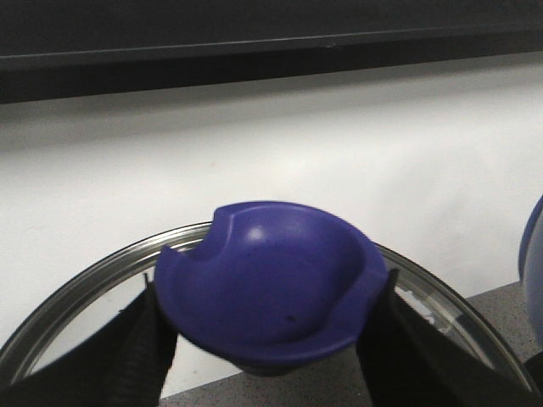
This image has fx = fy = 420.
**Question:** The surface at (32, 342) — depth? Tell me briefly.
**Answer:** Somewhere near 15.2 centimetres.

**Question:** Which one is closer to the lens, the surface at (332, 348) or the surface at (447, 232), in this image? Answer in a sentence.
**Answer:** The surface at (332, 348) is in front.

**Question:** The surface at (363, 103) and the surface at (428, 201): which one is nearer to the camera? Tell me briefly.
**Answer:** the surface at (363, 103)

**Question:** How far is the surface at (32, 342) away from the surface at (447, 232)? Tell me briefly.
**Answer:** About 41.2 centimetres, straight-line.

